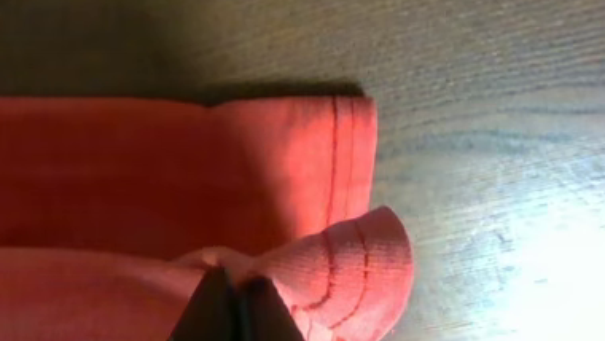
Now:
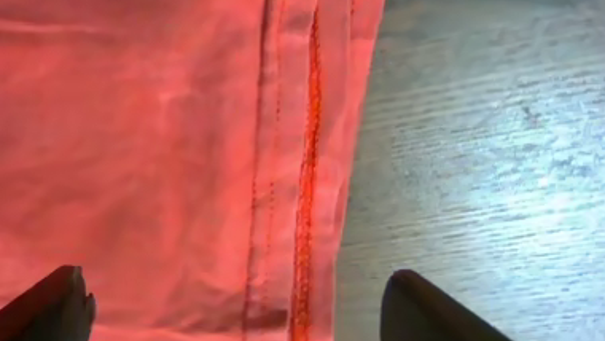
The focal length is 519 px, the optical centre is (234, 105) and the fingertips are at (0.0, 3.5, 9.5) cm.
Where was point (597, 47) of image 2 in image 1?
[547, 183]
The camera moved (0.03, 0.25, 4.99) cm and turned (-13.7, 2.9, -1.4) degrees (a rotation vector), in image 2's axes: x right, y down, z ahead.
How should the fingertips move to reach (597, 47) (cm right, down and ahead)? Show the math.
Same point in image 1: (547, 183)
Lens distortion: small
With the camera's turn undone = (547, 183) rotated by (13.7, -2.9, 1.4) degrees = (509, 65)
Shift in x = 509 - 597 = -88 px
Pixels from centre = 509 - 234 = 275 px
Depth = (focal length · move right - pixels from centre · move ahead) / shift = (519 · 0.03 - 275 · 4.99) / (-88) = (15.57 - 1372.25) / (-88) = -1356.68 / (-88) = 15.4 cm
Right of the camera ≈ 11.0 cm
Down from the camera ≈ -1.7 cm
From the fingertips = (right, down, depth) - fingertips = (11.0, -1.7, 15.4) - (0.0, 3.5, 9.5) = (11.0, -5.2, 5.9) cm
Is that point where the fingertips would close? no
